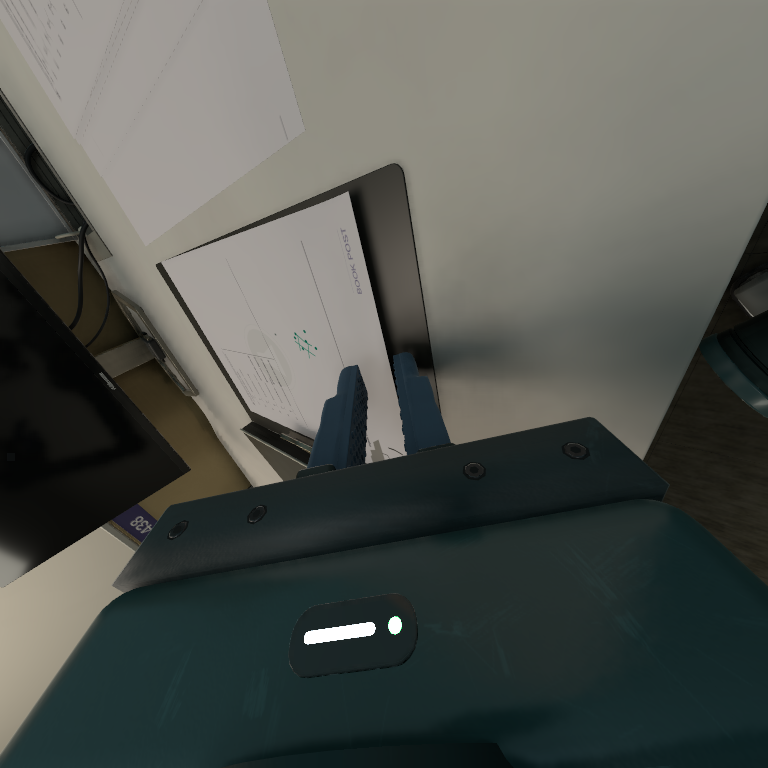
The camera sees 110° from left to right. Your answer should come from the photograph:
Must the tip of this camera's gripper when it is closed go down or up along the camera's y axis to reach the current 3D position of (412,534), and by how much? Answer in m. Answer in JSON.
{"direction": "down", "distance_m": 0.033}

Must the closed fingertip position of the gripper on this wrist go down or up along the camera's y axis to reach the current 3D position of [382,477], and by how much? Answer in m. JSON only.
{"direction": "down", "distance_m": 0.027}

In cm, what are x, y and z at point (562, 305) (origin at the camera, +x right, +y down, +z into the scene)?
(6.5, -2.9, 9.8)

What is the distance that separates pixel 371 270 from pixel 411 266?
24mm

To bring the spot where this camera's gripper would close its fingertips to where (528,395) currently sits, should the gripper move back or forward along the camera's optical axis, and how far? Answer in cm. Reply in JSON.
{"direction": "back", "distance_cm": 2.7}

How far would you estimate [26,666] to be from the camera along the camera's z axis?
4.164 feet

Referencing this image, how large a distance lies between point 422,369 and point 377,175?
0.09 metres

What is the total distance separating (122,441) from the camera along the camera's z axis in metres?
0.49

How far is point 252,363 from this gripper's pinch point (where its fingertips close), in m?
0.21

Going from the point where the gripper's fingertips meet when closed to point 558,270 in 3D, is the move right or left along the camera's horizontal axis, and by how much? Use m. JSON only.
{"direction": "right", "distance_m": 0.063}

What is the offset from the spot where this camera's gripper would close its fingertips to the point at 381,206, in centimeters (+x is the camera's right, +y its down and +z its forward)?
(0.1, -7.2, -3.6)

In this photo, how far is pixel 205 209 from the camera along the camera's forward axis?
0.644 ft

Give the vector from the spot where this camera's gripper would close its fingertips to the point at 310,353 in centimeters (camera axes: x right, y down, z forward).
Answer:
(-5.7, -1.9, 6.3)

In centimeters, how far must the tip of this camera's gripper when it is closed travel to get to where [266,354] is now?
16.2

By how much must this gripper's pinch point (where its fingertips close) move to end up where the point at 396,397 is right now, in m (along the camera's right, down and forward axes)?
(0.010, 0.014, 0.021)

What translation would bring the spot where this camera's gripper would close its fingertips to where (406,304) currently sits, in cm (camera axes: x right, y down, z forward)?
(1.4, -3.5, -1.6)

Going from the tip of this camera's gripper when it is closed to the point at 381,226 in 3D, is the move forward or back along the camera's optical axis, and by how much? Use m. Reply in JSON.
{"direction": "back", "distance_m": 0.031}

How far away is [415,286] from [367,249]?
0.101 ft

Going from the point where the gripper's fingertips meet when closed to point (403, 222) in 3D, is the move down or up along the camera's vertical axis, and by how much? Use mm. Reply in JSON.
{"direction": "up", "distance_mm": 64}

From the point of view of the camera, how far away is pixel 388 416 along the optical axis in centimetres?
19.7
